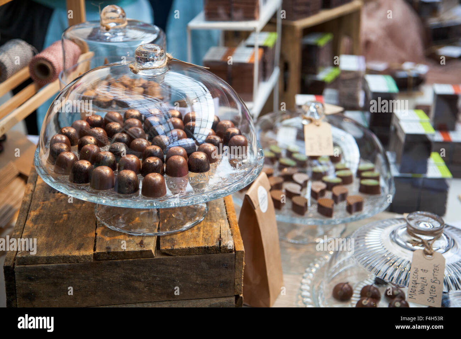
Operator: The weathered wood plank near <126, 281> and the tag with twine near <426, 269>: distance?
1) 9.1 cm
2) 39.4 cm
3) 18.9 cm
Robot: 2
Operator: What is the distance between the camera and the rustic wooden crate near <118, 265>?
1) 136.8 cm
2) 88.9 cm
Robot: 2
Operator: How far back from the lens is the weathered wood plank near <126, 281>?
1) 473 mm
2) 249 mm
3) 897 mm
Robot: 3
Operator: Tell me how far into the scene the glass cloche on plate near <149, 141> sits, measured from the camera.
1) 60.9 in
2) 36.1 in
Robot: 2
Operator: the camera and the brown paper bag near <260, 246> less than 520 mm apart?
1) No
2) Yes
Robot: 1
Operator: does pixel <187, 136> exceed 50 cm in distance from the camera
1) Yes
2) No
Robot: 1
